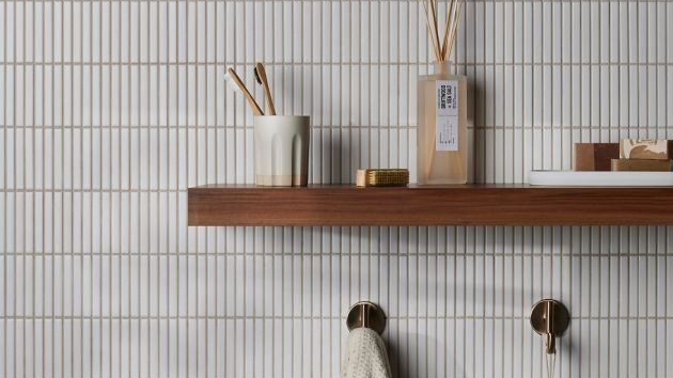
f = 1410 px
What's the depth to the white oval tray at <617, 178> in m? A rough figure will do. 2.0
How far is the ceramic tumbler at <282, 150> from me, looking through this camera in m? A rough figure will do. 2.0
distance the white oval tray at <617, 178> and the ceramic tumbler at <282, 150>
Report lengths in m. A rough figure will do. 0.5
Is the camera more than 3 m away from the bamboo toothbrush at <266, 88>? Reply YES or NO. NO
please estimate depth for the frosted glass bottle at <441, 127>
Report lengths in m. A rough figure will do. 2.1
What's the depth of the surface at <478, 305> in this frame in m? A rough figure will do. 2.2
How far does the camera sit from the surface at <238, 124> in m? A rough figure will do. 2.2
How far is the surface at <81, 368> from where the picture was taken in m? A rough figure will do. 2.2
